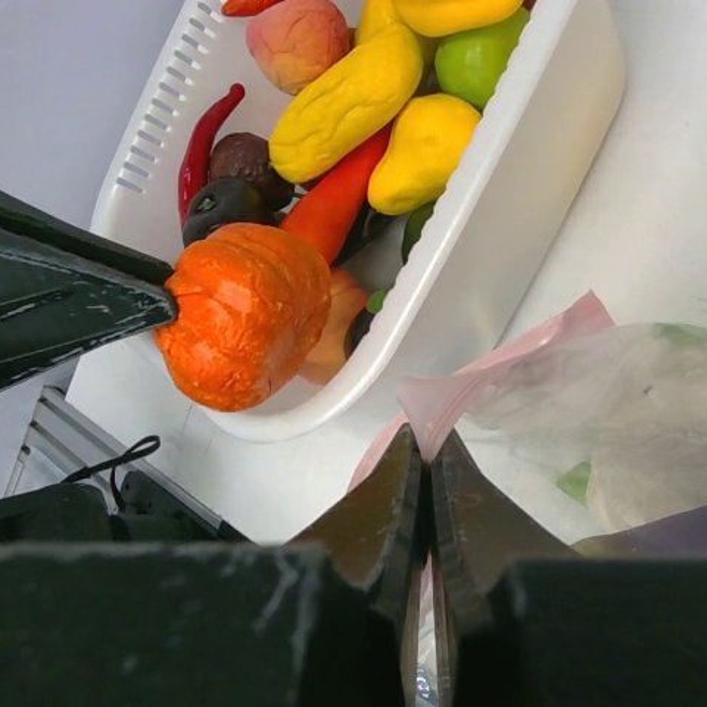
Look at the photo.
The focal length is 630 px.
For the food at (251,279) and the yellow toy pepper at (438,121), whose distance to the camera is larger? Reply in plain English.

As for the food at (251,279) and the yellow toy pepper at (438,121), the farther away is the yellow toy pepper.

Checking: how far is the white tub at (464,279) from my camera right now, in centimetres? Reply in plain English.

In this image, the depth of the white tub at (464,279) is roughly 31.5 cm.

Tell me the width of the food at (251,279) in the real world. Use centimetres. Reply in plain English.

The estimated width of the food at (251,279) is 6.1 cm.

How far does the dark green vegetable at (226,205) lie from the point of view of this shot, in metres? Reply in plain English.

Along the camera's viewing axis, the dark green vegetable at (226,205) is 0.391 m out.

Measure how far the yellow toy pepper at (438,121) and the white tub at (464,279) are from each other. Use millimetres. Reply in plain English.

The yellow toy pepper at (438,121) and the white tub at (464,279) are 131 mm apart.

